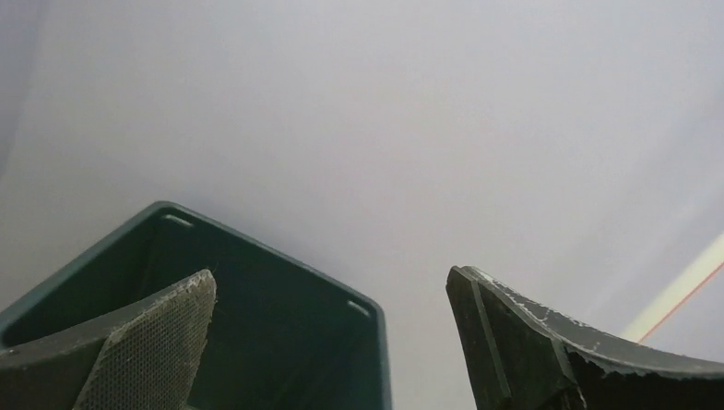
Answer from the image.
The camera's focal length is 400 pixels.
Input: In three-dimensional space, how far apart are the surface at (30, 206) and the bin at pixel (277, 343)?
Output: The real-world distance between the surface at (30, 206) and the bin at pixel (277, 343) is approximately 365 mm.
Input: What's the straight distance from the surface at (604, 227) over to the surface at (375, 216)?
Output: Going straight from the surface at (604, 227) to the surface at (375, 216) covers 330 mm.
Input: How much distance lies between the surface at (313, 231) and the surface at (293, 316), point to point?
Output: The surface at (313, 231) and the surface at (293, 316) sit about 116 mm from each other.
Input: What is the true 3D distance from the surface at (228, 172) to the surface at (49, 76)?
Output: The surface at (228, 172) and the surface at (49, 76) are 224 mm apart.
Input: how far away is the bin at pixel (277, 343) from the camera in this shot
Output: The bin at pixel (277, 343) has a depth from the camera of 536 mm.
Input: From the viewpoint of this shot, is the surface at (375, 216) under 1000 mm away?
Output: Yes.
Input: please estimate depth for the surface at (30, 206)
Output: The surface at (30, 206) appears at a camera distance of 504 mm.
